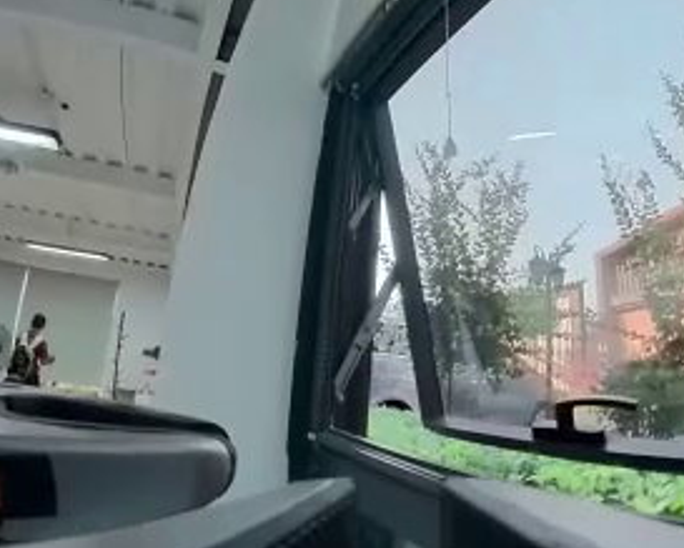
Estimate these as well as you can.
Q1. For the spot at (x=269, y=441) and the spot at (x=655, y=354), which is farther from the camera?
A1. the spot at (x=269, y=441)

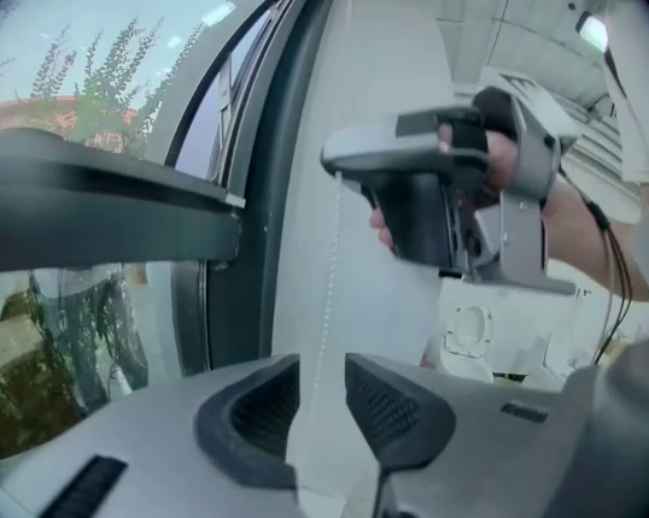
Q2. For the spot at (x=202, y=149) and the spot at (x=355, y=246), which is farther from the camera?
A2. the spot at (x=202, y=149)

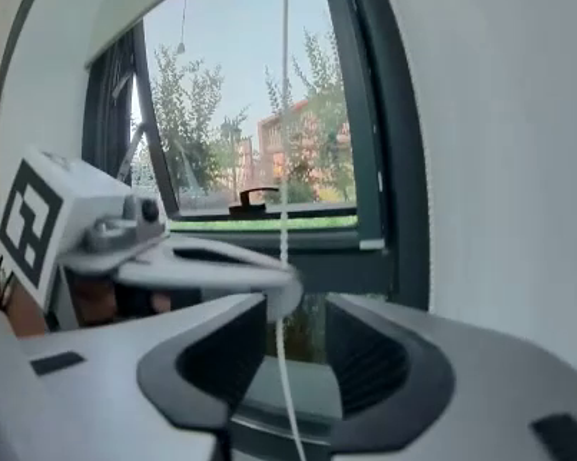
Q3. For the spot at (x=202, y=161) and the spot at (x=324, y=112), which is farther from the camera?
A3. the spot at (x=202, y=161)

